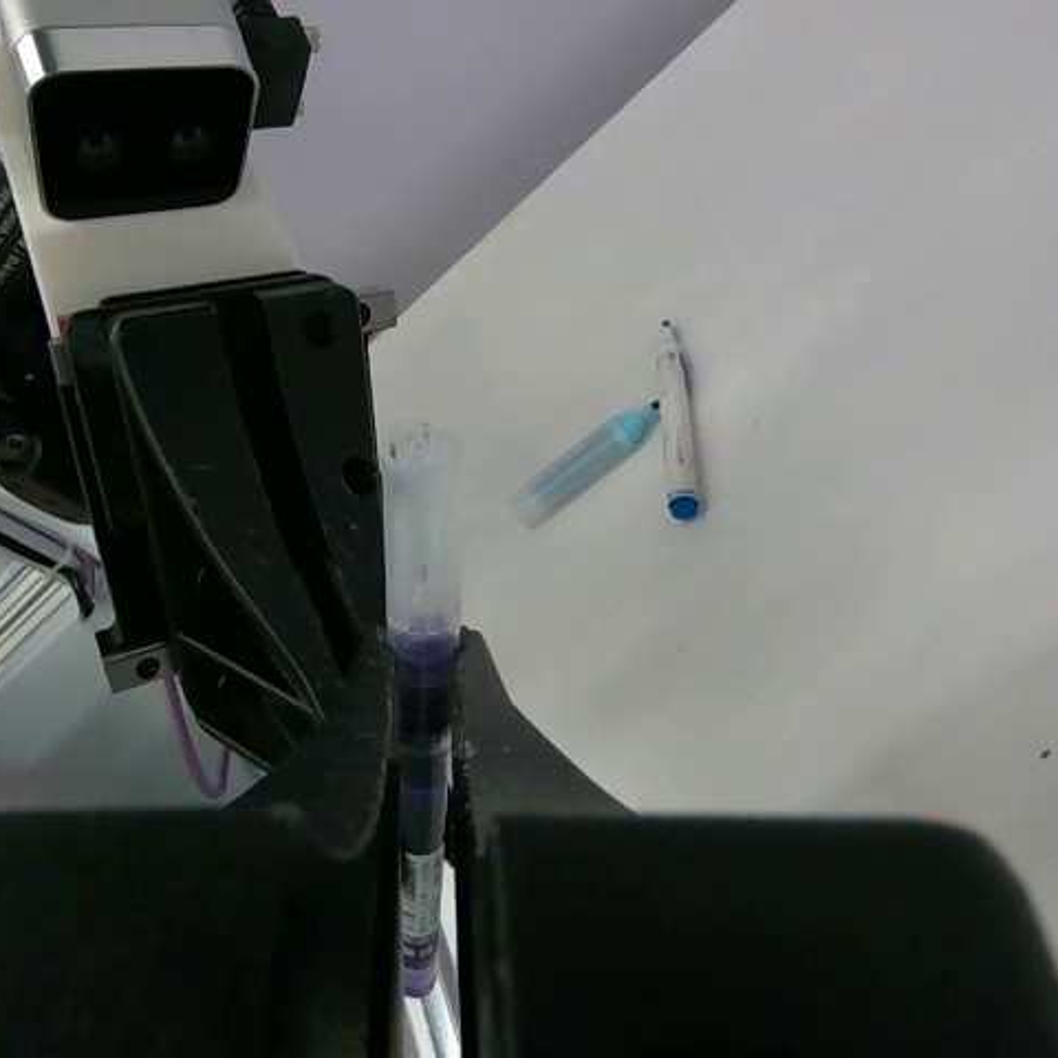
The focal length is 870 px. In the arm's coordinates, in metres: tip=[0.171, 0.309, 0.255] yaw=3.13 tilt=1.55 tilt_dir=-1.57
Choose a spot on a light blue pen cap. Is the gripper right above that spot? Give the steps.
Light blue pen cap: pixel (587, 463)
Spot straight below the gripper: (843, 940)
Gap right in the picture ≈ -0.064 m
Gap up in the picture ≈ 0.259 m
Picture right, in the arm's axes = (cos(yaw), sin(yaw)) = (cos(3.13), sin(3.13)) = (-1.000, 0.012)
Picture up, in the arm's axes = (-sin(yaw), cos(yaw)) = (-0.012, -1.000)
Move = gap right × picture right + gap up × picture up = -0.064 × (-1.000, 0.012) + 0.259 × (-0.012, -1.000) = (0.061, -0.260) m
New position = tip + move = (0.171, 0.309) + (0.061, -0.260) = (0.232, 0.049) m
Length of the move = √(0.061² + (-0.260)²) = 0.267 m
Lined up (within 0.02 m)? 0.267 ≥ 0.02, so no
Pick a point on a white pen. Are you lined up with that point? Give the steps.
White pen: pixel (677, 408)
Spot straight below the gripper: (843, 940)
Gap right in the picture ≈ -0.007 m
Gap up in the picture ≈ 0.267 m
Picture right, in the arm's axes = (cos(yaw), sin(yaw)) = (cos(3.13), sin(3.13)) = (-1.000, 0.012)
Picture up, in the arm's axes = (-sin(yaw), cos(yaw)) = (-0.012, -1.000)
Move = gap right × picture right + gap up × picture up = -0.007 × (-1.000, 0.012) + 0.267 × (-0.012, -1.000) = (0.004, -0.267) m
New position = tip + move = (0.171, 0.309) + (0.004, -0.267) = (0.175, 0.042) m
Length of the move = √(0.004² + (-0.267)²) = 0.267 m
Lined up (within 0.02 m)? 0.267 ≥ 0.02, so no
